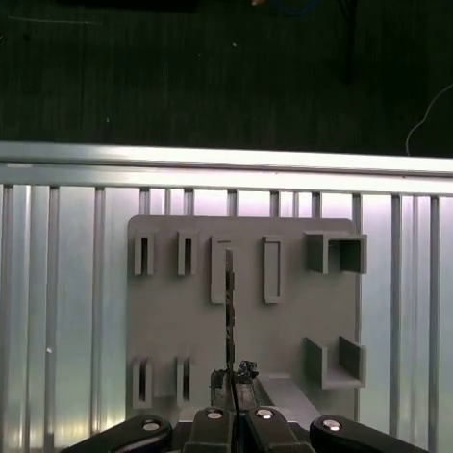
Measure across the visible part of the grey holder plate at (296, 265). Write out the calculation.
True size ~ 20.9 cm
Edge pixels: (127, 317), (357, 319)
Size in pixels = sqrt((357 - 127)**2 + (319 - 317)**2) = 230 px
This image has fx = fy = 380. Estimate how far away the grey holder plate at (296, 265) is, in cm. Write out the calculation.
Distance = focal length * true size / size in pixels = 380 * 20.9 / 230 = 34.5 cm
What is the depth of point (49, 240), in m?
0.335
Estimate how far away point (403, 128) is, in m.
1.238
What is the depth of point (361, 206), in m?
0.360
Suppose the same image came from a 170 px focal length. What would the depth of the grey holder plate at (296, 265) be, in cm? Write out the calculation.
Distance = focal length * true size / size in pixels = 170 * 20.9 / 230 = 15.4 cm
